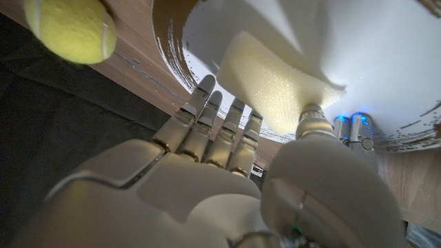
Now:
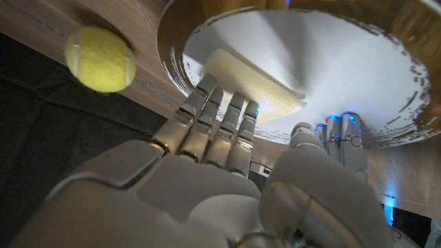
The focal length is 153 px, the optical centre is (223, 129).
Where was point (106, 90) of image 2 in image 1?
[78, 60]
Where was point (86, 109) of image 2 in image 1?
[65, 89]
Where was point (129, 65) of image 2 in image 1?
[107, 33]
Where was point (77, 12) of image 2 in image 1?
out of view
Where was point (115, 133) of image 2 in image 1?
[98, 118]
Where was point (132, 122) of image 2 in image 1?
[117, 107]
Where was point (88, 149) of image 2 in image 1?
[66, 133]
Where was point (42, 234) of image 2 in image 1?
on the gripper
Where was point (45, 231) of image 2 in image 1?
on the gripper
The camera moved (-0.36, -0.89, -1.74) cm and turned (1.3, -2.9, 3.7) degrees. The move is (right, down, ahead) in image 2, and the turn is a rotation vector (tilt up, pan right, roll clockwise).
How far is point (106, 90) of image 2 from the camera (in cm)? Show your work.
In image 1: (78, 60)
Lens distortion: small, but non-square pixels can throw off triangulation
Depth by eye ≈ 17.6 cm
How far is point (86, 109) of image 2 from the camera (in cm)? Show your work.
In image 1: (65, 89)
Lens distortion: small
With the camera's turn undone = (65, 89) rotated by (-1.3, 2.9, -3.7) degrees = (79, 104)
Disparity in x = 79 - 86 = -7 px, too small to triangulate
Depth by eye ≈ 45.2 cm
